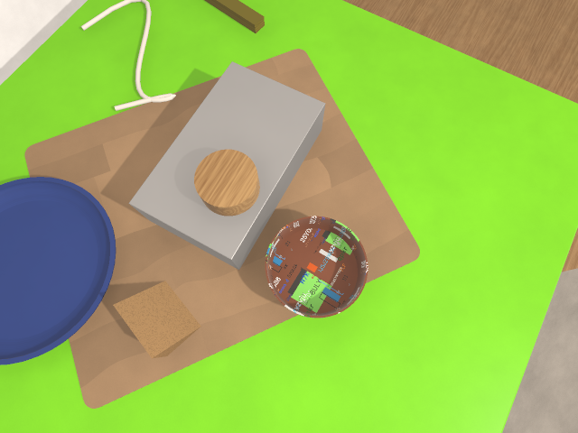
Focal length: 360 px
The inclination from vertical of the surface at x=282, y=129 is 90°.
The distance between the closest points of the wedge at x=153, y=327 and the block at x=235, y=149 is 40 mm.
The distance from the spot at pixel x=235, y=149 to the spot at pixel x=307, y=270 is 125 mm.
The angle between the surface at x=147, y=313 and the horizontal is 44°.
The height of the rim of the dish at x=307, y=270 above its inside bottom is 22 mm.
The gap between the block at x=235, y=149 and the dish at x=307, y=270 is 18 mm.
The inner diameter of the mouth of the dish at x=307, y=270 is 83 mm.
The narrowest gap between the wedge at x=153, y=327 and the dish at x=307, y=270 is 70 mm.
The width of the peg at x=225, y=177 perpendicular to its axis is 50 mm.
